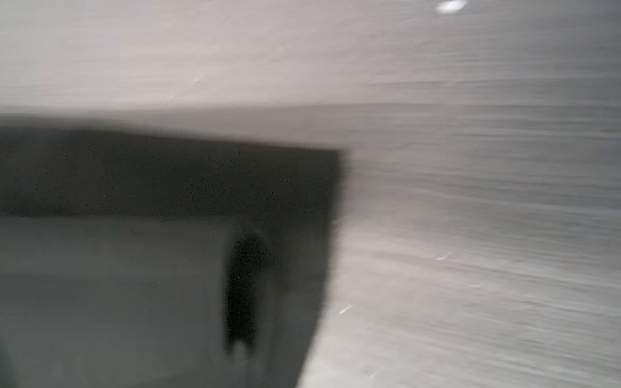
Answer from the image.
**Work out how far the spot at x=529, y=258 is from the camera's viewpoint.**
It's roughly 18.4 cm from the lens.

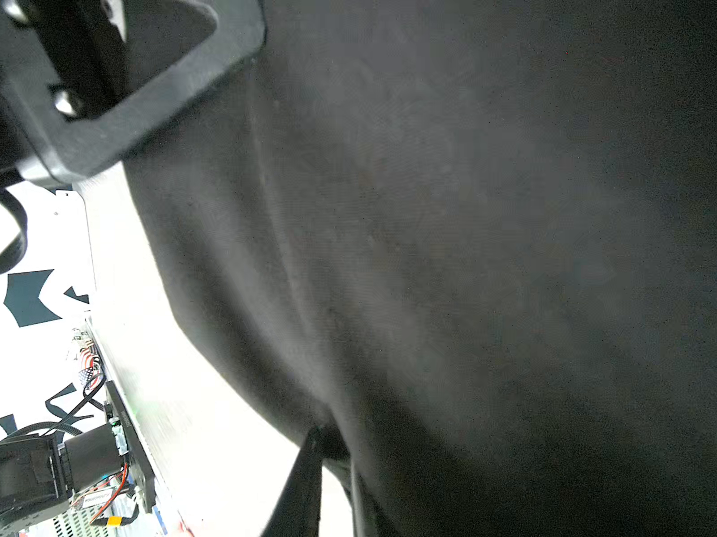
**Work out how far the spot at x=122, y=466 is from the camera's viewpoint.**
It's roughly 38.4 cm from the lens.

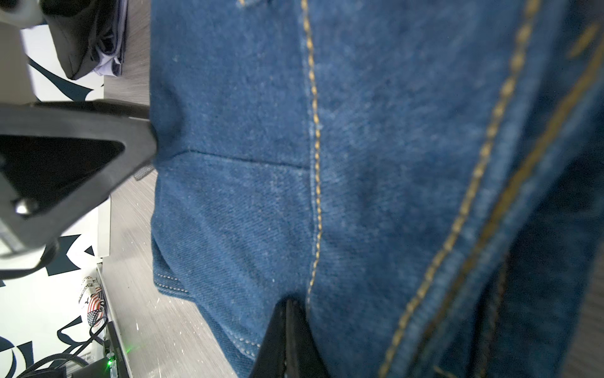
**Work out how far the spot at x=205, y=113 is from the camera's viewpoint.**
It's roughly 10.1 cm from the lens.

